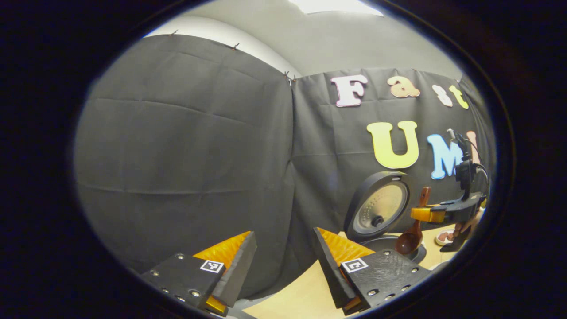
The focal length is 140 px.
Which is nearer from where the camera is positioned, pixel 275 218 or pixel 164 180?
pixel 164 180

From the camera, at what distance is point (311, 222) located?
2.875 feet

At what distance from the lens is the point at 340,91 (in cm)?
91.4

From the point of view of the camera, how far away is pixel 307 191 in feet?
3.06

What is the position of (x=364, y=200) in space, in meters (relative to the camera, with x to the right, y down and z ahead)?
(0.217, 0.120, 0.320)

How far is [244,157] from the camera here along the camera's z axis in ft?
2.40

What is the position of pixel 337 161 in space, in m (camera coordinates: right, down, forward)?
(0.348, 0.007, 0.855)

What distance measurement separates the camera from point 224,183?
619mm

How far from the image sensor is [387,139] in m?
0.68

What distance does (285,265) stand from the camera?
2.685 ft

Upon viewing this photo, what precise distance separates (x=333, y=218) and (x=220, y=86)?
3.739 ft

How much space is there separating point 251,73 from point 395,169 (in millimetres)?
1194

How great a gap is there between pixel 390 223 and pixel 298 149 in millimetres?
800

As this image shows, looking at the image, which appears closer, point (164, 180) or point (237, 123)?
point (164, 180)

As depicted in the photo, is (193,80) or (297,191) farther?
(297,191)

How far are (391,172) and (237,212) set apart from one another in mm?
677

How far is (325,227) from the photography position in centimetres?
83.1

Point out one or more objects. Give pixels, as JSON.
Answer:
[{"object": "dark pot", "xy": [386, 243]}, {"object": "wooden spoon", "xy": [408, 241]}]
